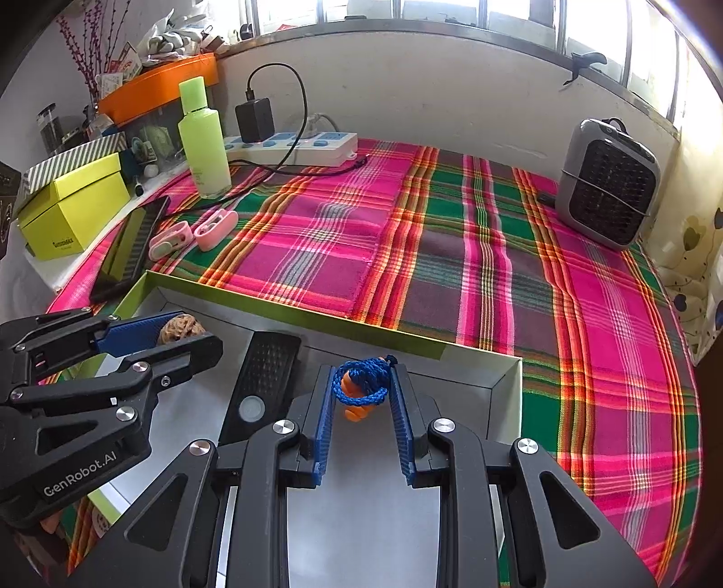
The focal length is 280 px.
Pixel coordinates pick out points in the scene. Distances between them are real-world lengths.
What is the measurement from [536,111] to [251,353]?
517 mm

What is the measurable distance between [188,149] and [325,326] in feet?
0.915

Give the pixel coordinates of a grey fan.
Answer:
(608,186)

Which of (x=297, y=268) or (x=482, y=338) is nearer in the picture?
(x=482, y=338)

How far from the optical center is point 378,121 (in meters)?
0.420

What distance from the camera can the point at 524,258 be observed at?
20.4 centimetres

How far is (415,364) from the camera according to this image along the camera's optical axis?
0.448ft

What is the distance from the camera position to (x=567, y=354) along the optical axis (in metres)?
0.145

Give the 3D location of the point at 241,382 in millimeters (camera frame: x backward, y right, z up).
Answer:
(-120, -56, -37)

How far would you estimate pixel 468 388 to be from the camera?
13.6 centimetres

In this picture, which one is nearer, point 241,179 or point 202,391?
point 202,391

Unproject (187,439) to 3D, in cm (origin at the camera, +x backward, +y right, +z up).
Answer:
(-12.0, -9.5, -7.6)

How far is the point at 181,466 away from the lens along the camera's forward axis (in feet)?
0.180

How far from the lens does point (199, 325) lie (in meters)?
0.129

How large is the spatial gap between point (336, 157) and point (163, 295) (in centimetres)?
24.7

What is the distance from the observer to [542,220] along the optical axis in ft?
0.807

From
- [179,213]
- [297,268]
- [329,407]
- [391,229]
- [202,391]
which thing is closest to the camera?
[329,407]

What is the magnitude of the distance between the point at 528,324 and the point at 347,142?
30.1 centimetres
